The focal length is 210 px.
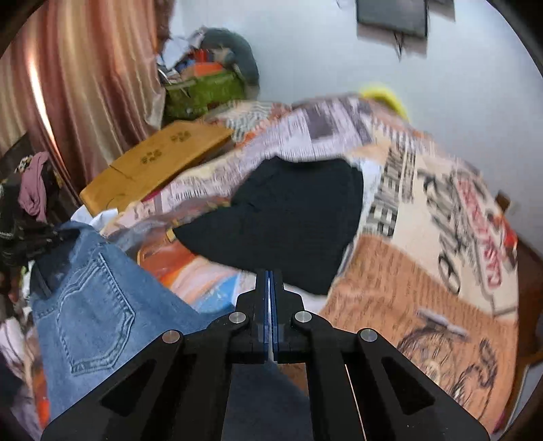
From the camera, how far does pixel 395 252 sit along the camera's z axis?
0.709ft

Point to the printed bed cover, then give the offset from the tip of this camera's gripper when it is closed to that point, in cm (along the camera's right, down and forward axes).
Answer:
(424,271), offset (19.9, 2.1, 7.4)

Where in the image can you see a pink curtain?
[85,85]

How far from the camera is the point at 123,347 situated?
13.6 cm

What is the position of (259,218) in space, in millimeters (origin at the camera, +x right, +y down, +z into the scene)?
(-8, -11, 297)

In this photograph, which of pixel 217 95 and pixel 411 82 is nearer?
pixel 411 82

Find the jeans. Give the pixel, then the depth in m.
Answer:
[95, 305], 0.164 m

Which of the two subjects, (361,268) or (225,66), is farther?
(225,66)

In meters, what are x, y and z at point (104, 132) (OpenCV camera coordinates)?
(-1.126, -0.660, 1.035)

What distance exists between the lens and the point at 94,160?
1.048m

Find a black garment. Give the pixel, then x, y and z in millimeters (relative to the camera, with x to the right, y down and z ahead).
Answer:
(292,217), at (36, -11, 276)

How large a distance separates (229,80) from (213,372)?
1.639 m

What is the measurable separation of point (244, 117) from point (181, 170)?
42.0 cm

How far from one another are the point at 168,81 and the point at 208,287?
162.4 cm

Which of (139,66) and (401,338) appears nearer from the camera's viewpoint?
(401,338)

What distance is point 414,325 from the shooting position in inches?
6.38

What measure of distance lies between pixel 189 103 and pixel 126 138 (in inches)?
21.23

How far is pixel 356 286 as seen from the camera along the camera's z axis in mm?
192

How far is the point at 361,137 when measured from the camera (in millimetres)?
411

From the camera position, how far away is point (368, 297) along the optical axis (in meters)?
0.183

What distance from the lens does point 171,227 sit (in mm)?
330
